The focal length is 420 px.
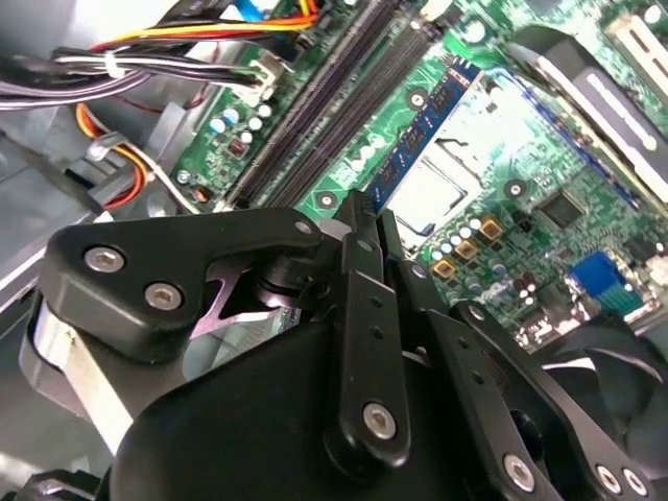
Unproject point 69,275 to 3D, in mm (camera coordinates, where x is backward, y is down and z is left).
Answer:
(-68, 5, 44)

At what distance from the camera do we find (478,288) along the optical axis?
26.7cm

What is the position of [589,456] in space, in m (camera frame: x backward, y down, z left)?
(-0.083, 0.043, -0.052)

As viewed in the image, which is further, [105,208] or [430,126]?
[105,208]

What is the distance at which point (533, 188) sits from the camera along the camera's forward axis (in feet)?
0.75

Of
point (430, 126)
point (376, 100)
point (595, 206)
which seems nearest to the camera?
point (430, 126)

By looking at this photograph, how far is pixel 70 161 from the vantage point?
0.21 metres

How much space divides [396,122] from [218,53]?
3.79 inches

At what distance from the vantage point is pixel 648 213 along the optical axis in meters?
0.23

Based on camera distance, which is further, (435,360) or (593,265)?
(593,265)

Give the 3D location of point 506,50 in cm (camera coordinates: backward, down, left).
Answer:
(-17.2, -8.3, -7.3)

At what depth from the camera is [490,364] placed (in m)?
0.11

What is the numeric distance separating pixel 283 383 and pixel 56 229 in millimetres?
147

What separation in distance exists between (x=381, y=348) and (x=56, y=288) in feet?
0.19

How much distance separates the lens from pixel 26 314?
22.6 centimetres

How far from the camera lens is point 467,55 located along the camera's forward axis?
0.20 metres

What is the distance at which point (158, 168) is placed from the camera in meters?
0.23

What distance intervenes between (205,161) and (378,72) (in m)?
0.11

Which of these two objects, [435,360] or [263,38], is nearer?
[435,360]

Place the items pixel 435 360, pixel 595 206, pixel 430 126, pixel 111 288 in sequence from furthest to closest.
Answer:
pixel 595 206 → pixel 430 126 → pixel 435 360 → pixel 111 288

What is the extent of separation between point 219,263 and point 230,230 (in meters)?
0.01

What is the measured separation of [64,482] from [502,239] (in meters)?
0.25

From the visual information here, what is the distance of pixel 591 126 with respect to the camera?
0.14m
